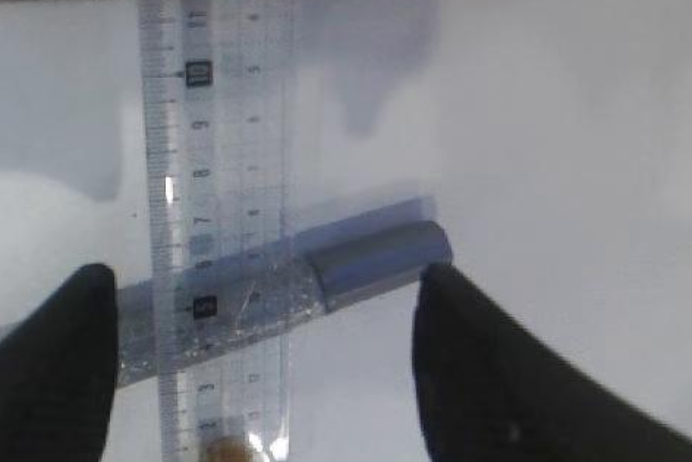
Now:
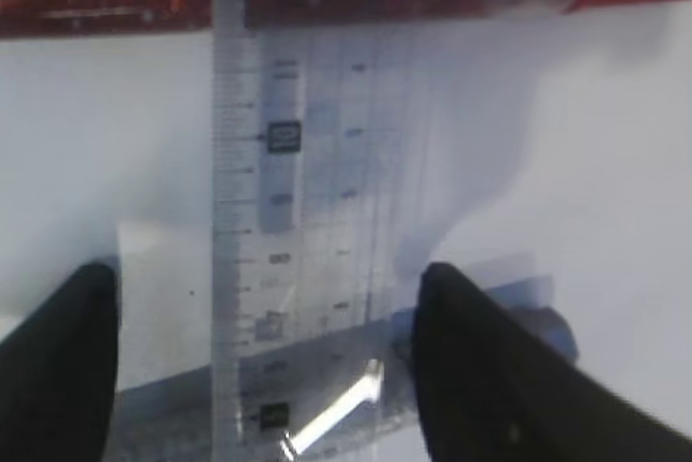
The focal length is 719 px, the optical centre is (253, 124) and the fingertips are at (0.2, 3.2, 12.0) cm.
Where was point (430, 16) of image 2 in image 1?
out of view
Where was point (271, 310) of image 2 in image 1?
[197, 217]
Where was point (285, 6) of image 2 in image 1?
out of view
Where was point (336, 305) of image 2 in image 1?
[250, 212]
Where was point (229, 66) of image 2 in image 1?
[152, 18]
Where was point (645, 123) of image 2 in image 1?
[496, 63]
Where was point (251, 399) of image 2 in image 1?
[185, 293]
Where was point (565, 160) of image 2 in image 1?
[432, 95]
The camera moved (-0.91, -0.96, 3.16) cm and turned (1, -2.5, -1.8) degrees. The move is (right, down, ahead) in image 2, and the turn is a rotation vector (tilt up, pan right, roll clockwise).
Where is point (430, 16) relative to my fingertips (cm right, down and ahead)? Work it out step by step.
Match in image 1: out of view, so can't triangulate
Estimated depth: about 11.0 cm
Right of the camera = (x - centre x) * depth / focal length = (430 - 253) * 11.0 / 719 = 2.7 cm
Down from the camera = (y - centre y) * depth / focal length = (16 - 124) * 11.0 / 719 = -1.7 cm
Offset = (right, down, depth) - fingertips = (2.7, -1.7, 11.0) - (0.2, 3.2, 12.0) = (2.5, -4.9, -1.0) cm
Between the fingers? no
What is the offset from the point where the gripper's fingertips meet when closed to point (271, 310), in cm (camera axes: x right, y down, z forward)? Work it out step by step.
Match in image 1: (197, 217)
Lens distortion: small
Corrected for the turn = (197, 217) rotated by (-1, 2.5, 1.8) degrees = (225, 228)
Shift in y = 228 - 310 = -82 px
Pixels from centre = 228 - 124 = 104 px
Depth = (focal length * move down - pixels from centre * move ahead) / shift = (719 * (-0.96) - 104 * 3.16) / (-82) = (-690.24 - 328.64) / (-82) = -1018.88 / (-82) = 12.4 cm
Right of the camera = (x - centre x) * depth / focal length = (271 - 253) * 12.4 / 719 = 0.3 cm
Down from the camera = (y - centre y) * depth / focal length = (310 - 124) * 12.4 / 719 = 3.2 cm
Offset = (right, down, depth) - fingertips = (0.3, 3.2, 12.4) - (0.2, 3.2, 12.0) = (0.1, 0.0, 0.4) cm
Between the fingers? yes
